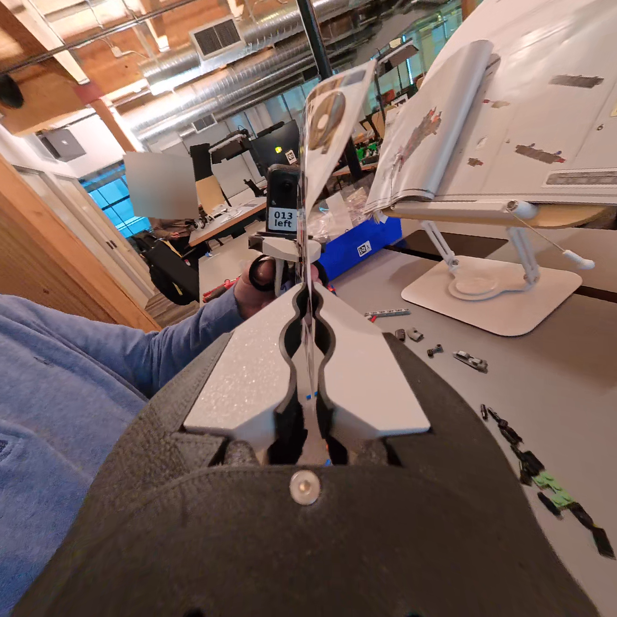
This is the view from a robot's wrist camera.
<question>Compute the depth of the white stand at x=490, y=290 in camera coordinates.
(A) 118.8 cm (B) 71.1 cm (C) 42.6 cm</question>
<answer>C</answer>
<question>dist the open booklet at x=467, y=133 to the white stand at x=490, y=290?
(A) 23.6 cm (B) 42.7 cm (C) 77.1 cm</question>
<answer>A</answer>
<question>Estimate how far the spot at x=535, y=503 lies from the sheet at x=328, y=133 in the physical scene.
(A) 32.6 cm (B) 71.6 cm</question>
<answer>A</answer>
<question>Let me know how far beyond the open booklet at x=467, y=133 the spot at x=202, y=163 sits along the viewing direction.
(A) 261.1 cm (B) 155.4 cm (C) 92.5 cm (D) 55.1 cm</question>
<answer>B</answer>
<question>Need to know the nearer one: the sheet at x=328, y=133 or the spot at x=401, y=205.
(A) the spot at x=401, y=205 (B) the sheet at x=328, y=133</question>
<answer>B</answer>
